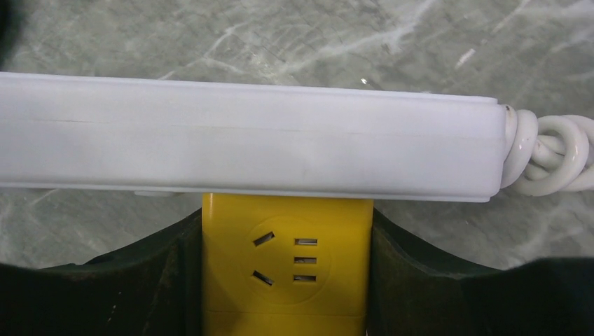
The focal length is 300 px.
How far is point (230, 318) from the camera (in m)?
0.10
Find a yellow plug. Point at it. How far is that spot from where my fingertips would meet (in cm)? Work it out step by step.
Where the fingertips would meet: at (290, 204), depth ≈ 14.9 cm
Yellow plug: at (285, 248), depth ≈ 10.1 cm
Ahead = object depth - fingertip depth = 10.1 - 14.9 = -4.8 cm
Right of the fingertips ≈ 0.0 cm
Down from the fingertips ≈ 0.8 cm
Straight-line distance = sqrt(ahead^2 + right^2 + down^2) = sqrt((-4.8)^2 + 0.0^2 + 0.8^2) = 4.9 cm
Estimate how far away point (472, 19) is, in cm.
15.3
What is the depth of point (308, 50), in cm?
17.2
